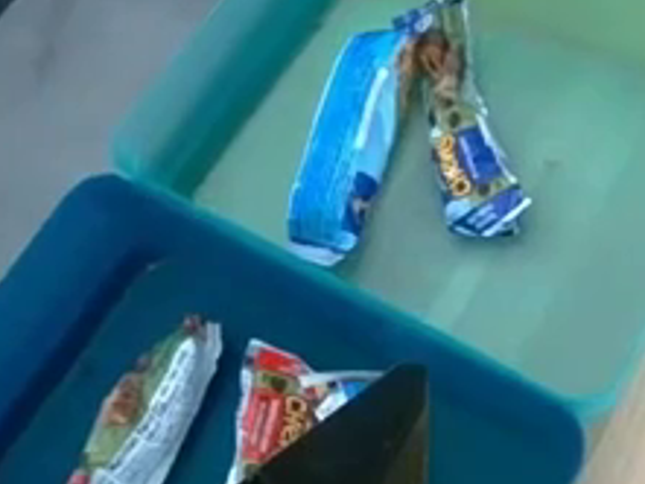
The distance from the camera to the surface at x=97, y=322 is 470 mm.
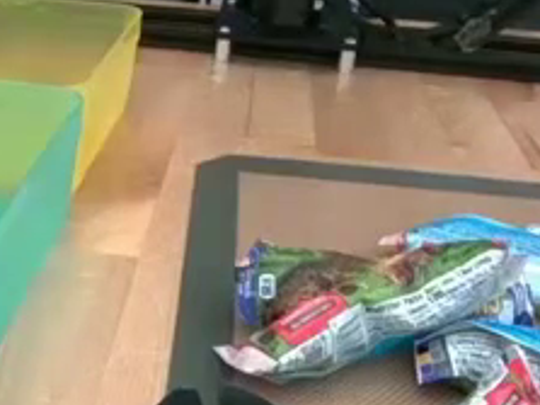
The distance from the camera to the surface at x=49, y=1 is 573 mm.
